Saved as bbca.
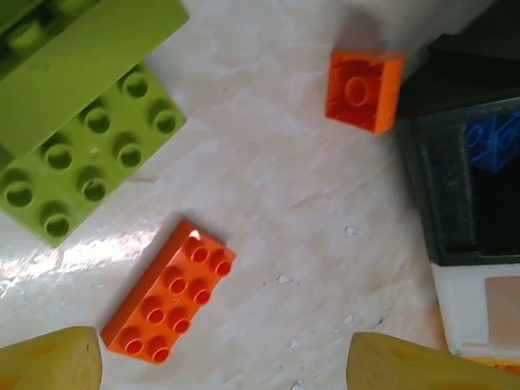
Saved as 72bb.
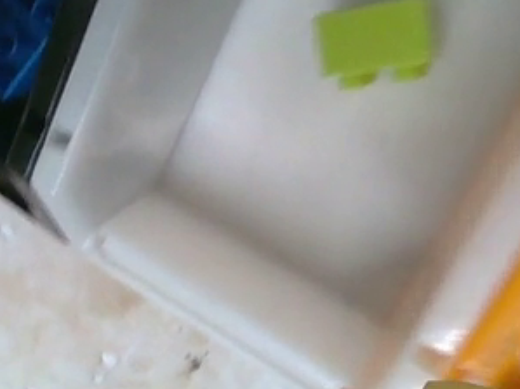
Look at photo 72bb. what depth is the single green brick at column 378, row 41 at The distance from the camera to the single green brick at column 378, row 41 is 19.8 cm.
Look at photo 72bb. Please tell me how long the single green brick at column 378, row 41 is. From one end to the other, the single green brick at column 378, row 41 is roughly 3.3 cm.
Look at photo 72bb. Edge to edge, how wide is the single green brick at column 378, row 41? The estimated width of the single green brick at column 378, row 41 is 2.1 cm.
